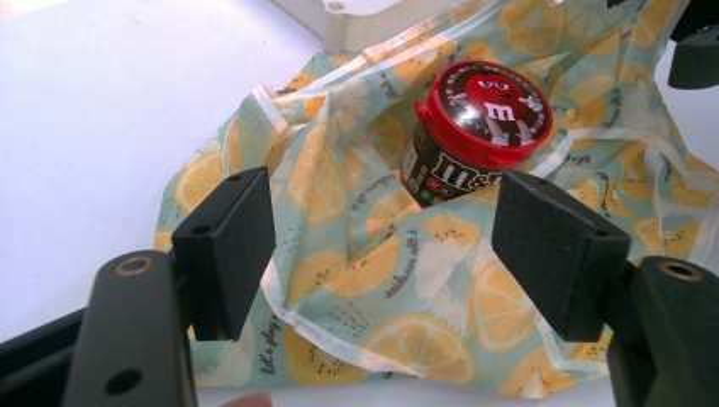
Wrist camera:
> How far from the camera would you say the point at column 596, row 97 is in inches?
9.8 inches
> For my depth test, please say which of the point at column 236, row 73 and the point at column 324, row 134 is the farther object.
the point at column 236, row 73
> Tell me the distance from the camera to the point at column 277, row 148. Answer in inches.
7.8 inches
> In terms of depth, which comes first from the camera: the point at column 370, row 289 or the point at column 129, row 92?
the point at column 370, row 289
